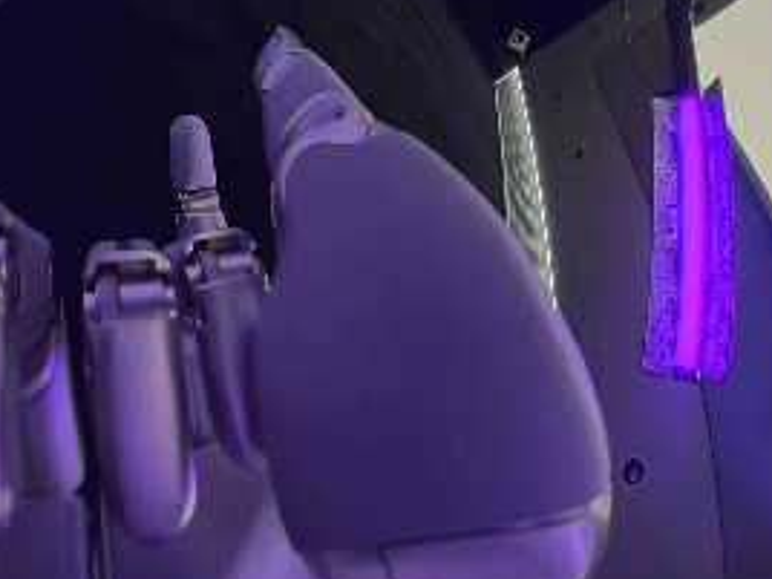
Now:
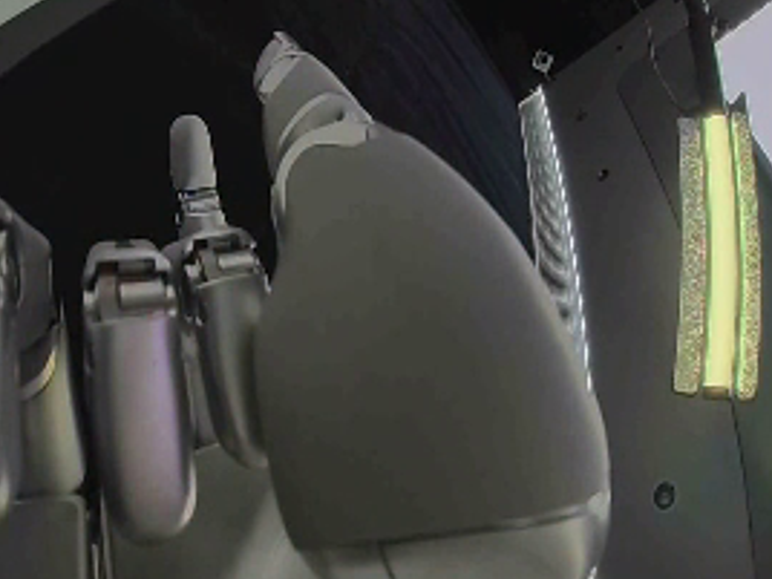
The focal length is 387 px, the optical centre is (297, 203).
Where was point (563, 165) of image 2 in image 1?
[537, 145]
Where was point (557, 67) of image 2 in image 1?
[533, 47]
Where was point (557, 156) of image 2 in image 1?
[531, 135]
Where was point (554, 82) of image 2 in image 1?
[530, 61]
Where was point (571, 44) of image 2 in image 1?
[549, 25]
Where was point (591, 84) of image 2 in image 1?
[567, 65]
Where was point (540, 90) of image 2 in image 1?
[515, 69]
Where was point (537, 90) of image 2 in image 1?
[512, 69]
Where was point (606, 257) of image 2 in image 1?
[577, 236]
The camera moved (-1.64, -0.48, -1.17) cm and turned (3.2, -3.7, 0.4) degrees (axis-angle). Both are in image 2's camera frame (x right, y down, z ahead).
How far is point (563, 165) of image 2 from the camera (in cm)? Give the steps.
Same point in image 1: (537, 145)
Lens distortion: too large to triangulate
Estimated depth ≈ 192.0 cm
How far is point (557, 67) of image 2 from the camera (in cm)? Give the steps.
Same point in image 1: (533, 47)
Lens distortion: too large to triangulate
Estimated depth ≈ 242.0 cm
